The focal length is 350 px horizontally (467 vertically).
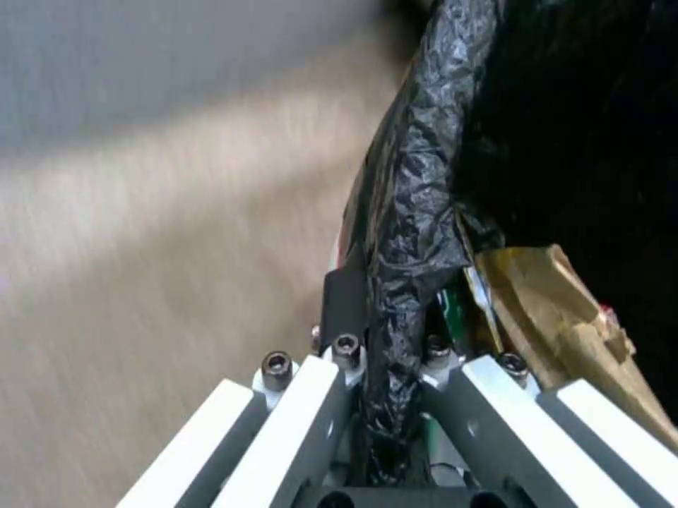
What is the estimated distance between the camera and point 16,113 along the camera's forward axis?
12.65 inches

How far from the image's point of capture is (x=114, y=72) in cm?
36.6

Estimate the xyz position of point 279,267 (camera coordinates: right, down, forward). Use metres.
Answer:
(-0.080, 0.010, 0.449)

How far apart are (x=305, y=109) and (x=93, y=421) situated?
48.0 cm

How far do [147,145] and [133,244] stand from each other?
117mm

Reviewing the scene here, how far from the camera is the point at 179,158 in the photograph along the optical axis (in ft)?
1.493

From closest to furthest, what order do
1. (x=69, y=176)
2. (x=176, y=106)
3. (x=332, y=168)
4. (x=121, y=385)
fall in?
(x=121, y=385)
(x=69, y=176)
(x=176, y=106)
(x=332, y=168)

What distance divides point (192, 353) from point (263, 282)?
10.7cm

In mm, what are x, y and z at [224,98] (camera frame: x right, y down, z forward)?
(-178, -181, 524)

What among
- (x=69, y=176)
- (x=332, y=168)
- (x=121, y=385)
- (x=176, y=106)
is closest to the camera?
(x=121, y=385)

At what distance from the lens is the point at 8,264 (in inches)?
12.52

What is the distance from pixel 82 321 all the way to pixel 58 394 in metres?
0.053

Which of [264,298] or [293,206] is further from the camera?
[293,206]

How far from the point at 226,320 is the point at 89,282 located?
13.5 cm

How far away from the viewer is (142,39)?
0.368 m

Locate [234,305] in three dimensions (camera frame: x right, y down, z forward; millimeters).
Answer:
(-123, 43, 397)

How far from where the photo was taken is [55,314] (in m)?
0.316

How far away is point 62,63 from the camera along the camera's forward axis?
0.323m

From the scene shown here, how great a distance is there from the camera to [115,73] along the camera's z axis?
14.45 inches

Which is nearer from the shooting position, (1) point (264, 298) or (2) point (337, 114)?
(1) point (264, 298)

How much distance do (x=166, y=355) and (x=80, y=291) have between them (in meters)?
0.095

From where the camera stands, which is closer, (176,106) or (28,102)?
(28,102)

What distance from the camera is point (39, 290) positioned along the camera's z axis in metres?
0.319
